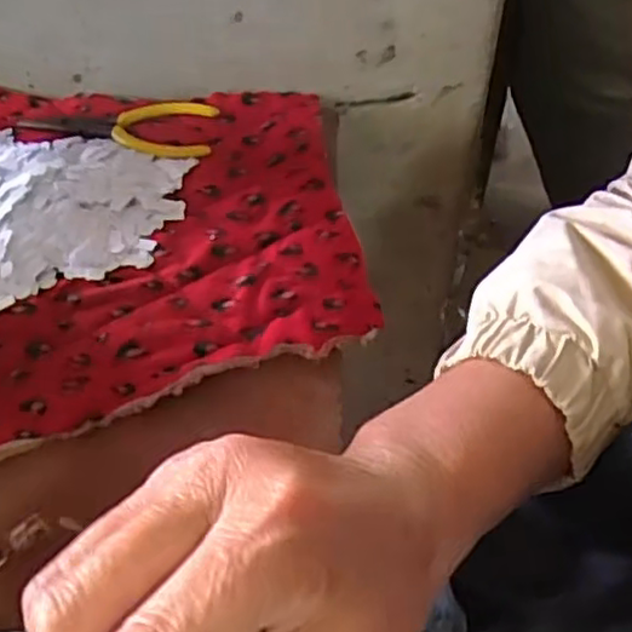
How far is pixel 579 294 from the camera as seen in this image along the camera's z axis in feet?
1.018

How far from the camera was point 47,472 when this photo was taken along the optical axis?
35.6 cm

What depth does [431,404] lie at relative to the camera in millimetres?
293

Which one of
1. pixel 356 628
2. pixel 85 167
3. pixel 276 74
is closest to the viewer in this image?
pixel 356 628

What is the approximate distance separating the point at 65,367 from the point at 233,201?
138 mm

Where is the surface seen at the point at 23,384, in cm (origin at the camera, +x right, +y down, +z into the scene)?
(-13.7, 3.2, 37.8)

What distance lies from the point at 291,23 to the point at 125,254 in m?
0.183

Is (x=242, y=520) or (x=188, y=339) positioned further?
(x=188, y=339)

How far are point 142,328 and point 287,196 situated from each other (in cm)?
11.9

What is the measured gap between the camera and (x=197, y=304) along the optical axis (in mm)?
409

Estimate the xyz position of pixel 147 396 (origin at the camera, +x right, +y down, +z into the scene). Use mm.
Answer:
(-79, 37, 374)

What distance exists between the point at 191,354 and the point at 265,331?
38mm

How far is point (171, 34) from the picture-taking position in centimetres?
49.1

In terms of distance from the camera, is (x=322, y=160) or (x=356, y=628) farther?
(x=322, y=160)

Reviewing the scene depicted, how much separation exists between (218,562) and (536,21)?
2.402 ft

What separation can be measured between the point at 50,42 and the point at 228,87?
0.114 metres

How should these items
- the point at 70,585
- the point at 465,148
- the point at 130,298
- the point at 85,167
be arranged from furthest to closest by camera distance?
the point at 465,148 → the point at 85,167 → the point at 130,298 → the point at 70,585

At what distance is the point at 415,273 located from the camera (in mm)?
660

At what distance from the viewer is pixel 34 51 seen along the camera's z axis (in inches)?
19.61

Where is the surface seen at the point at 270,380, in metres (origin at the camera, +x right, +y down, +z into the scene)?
(-0.022, 0.031, 0.385)

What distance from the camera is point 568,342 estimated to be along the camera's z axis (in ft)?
0.991

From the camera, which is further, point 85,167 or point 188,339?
point 85,167

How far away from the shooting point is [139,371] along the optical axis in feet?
1.251
